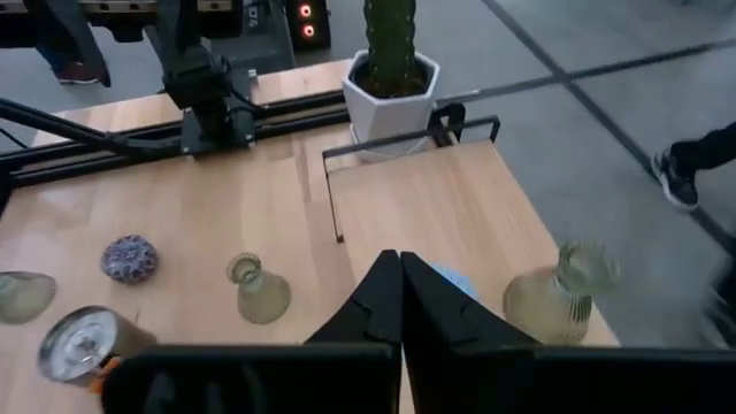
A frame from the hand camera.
- Quick one: depth of the spot at pixel (213, 273)?
- Somewhere near 516 mm.
- Please report the distance between the lens and the spot at pixel (280, 259).
- 524 mm from the camera.
- The spot at pixel (353, 266) closer than 200 mm to the lens? Answer yes or no.
- No.
- Is the distance from the camera to the spot at pixel (543, 40) smaller than the distance from the camera to the spot at pixel (564, 276)? Answer yes or no.
- No.
- How far does the spot at pixel (662, 55) lie from the point of view of this shot?
- 2126 mm.
- Quick one: depth of the spot at pixel (123, 96)?
- 2028 mm.
